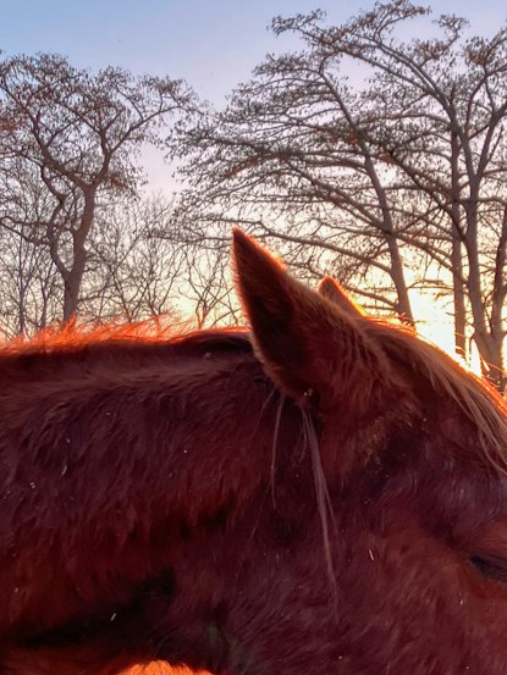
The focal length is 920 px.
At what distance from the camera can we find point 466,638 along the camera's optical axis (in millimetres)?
1339

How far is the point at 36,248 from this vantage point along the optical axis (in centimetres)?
1951

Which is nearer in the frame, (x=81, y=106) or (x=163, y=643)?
(x=163, y=643)

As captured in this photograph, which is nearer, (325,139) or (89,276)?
(89,276)

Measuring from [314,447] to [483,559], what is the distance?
32 centimetres

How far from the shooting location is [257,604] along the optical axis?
4.53 ft

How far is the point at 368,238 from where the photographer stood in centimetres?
2558

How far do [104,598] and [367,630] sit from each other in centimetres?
40

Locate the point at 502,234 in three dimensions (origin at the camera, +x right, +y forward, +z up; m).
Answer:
(6.88, 25.65, 2.75)

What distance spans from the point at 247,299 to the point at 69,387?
1.05 ft

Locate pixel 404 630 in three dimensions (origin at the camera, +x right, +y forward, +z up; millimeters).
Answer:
(233, 1350, -451)

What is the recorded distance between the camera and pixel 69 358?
1565mm

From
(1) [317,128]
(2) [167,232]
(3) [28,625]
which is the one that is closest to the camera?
(3) [28,625]

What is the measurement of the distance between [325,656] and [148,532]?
13.1 inches

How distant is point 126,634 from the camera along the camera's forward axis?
1.42 metres

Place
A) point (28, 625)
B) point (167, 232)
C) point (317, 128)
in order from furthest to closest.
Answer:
point (317, 128)
point (167, 232)
point (28, 625)

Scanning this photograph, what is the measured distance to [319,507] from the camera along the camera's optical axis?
1.37 meters

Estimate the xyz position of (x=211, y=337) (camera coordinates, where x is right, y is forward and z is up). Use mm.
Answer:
(-67, 1583, -6)

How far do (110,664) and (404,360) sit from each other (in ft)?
2.28

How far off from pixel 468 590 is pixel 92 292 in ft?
64.9

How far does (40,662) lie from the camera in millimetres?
1366

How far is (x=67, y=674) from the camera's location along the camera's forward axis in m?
1.40

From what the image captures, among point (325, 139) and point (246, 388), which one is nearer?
point (246, 388)
